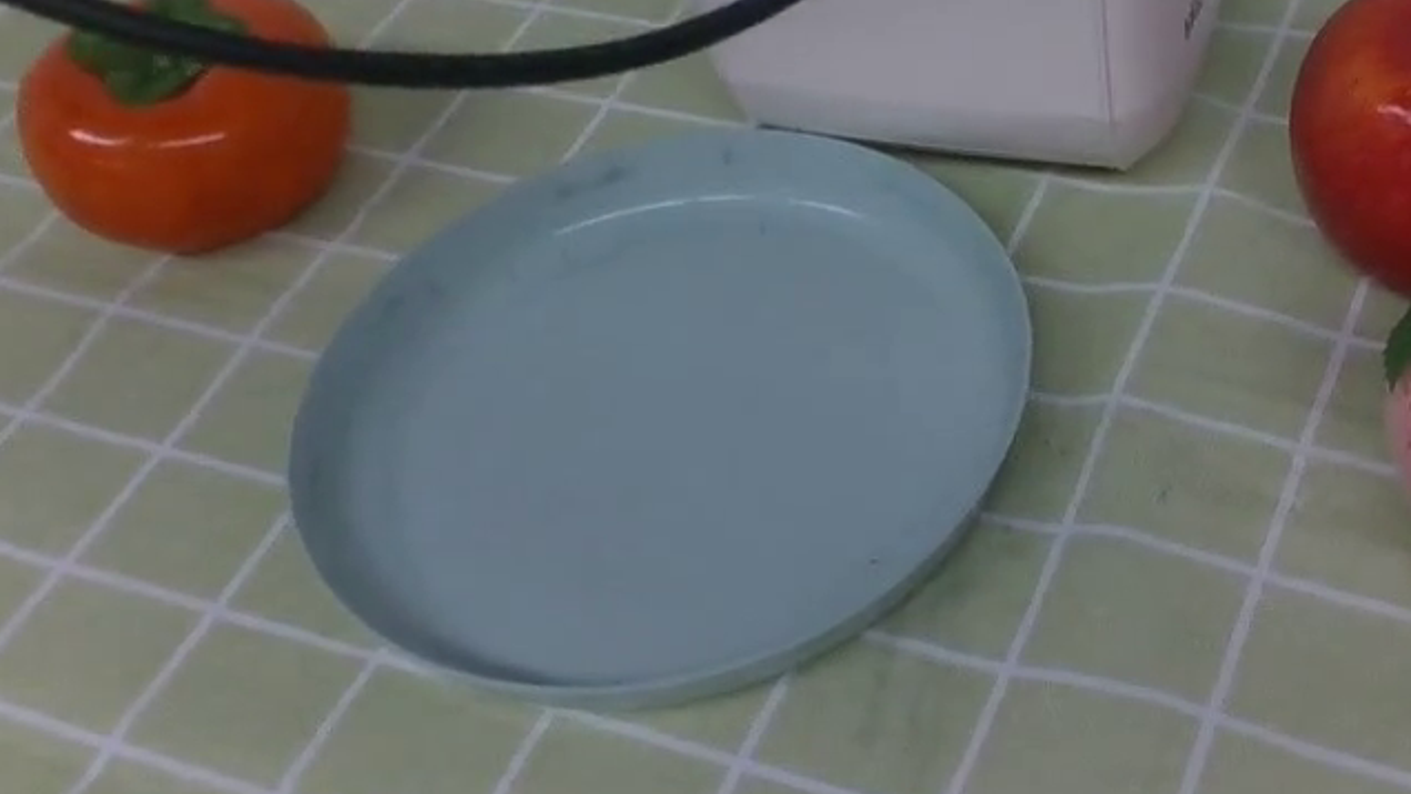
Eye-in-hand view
Which way does the glossy orange persimmon at (185,156) need to move, left or right, to be horizontally centred in the photo?
Answer:
Right.
If the robot picked up the plate at (660,426), would it need to carry it left or right to reach the glossy orange persimmon at (185,156)?
Answer:
Left.
Down or up in the picture: which way must the plate at (660,426) go to end up at the glossy orange persimmon at (185,156)?
Answer:
Up.
